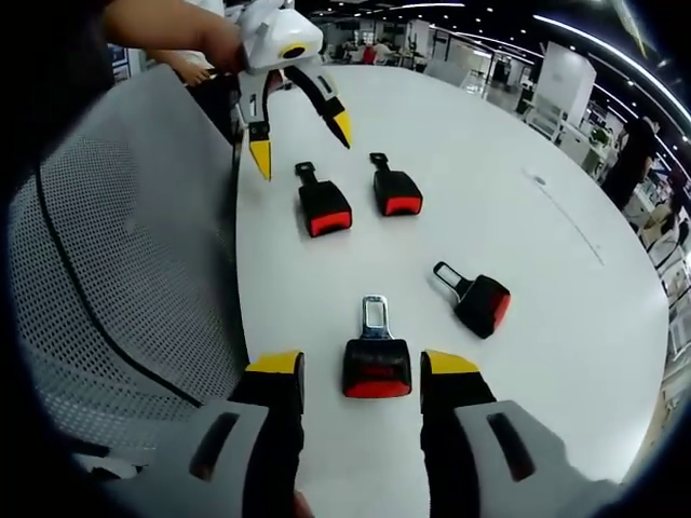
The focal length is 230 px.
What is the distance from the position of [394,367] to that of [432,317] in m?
0.07

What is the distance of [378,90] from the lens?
27.00 inches

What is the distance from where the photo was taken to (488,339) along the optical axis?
0.19 metres

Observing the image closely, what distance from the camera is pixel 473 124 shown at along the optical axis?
0.57 meters

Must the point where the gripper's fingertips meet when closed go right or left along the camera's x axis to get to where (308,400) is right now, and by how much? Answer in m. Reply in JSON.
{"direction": "left", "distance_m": 0.040}

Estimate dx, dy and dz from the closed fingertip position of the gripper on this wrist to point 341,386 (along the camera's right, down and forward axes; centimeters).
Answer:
(-1.3, 4.2, 4.0)

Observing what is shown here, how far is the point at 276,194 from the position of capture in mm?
303

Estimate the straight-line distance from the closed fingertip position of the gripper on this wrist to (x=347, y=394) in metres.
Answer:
0.05

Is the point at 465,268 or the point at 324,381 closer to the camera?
the point at 324,381

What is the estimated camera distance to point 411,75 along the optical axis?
1043 millimetres

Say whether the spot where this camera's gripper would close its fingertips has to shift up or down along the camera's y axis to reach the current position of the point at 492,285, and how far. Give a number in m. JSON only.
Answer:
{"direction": "up", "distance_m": 0.035}

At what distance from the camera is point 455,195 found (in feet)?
1.09

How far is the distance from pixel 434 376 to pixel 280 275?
0.18 metres

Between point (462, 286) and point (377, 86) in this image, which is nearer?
point (462, 286)

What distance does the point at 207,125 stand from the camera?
0.938 feet

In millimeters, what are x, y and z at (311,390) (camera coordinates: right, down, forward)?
(-34, 106, 162)

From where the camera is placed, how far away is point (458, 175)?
37.3 cm

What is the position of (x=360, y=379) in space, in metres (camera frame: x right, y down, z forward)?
(0.005, 0.086, 0.148)

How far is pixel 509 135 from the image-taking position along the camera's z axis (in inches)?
22.68

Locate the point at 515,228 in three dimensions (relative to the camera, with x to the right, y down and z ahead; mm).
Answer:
(262, -50, 302)

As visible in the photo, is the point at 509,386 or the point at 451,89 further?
the point at 451,89

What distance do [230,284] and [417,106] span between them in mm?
716

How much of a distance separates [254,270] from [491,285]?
0.25 metres

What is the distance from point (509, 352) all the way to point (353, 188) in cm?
29.0

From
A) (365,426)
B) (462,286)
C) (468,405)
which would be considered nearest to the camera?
(468,405)

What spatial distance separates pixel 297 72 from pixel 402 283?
10.04 inches

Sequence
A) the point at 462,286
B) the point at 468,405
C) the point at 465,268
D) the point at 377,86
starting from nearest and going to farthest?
the point at 468,405, the point at 462,286, the point at 465,268, the point at 377,86
